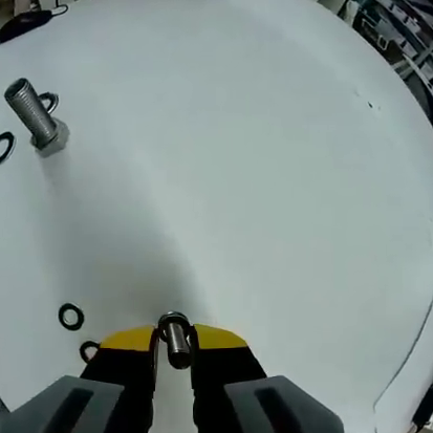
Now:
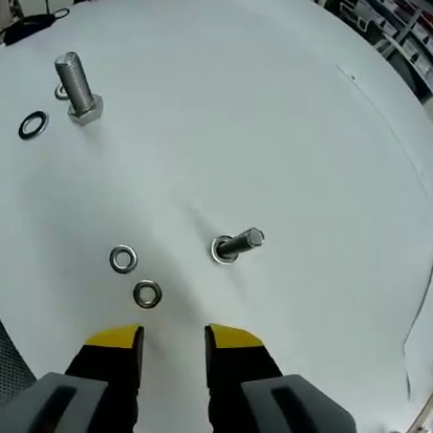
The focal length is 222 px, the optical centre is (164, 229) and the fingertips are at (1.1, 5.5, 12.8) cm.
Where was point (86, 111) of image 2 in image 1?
[46, 143]
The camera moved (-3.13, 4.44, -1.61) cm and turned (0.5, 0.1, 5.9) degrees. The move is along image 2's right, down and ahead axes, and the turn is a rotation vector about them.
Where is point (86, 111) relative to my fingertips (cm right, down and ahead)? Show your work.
In image 1: (46, 143)
Lens distortion: too large to triangulate
Estimated depth: about 16.5 cm
Right of the camera: about -6.8 cm
Down from the camera: about -10.3 cm
From the fingertips = (right, down, depth) - fingertips = (-6.8, -10.3, 16.5) - (1.1, 5.5, 12.8) = (-7.9, -15.8, 3.7) cm
Is that point where the fingertips would close? no
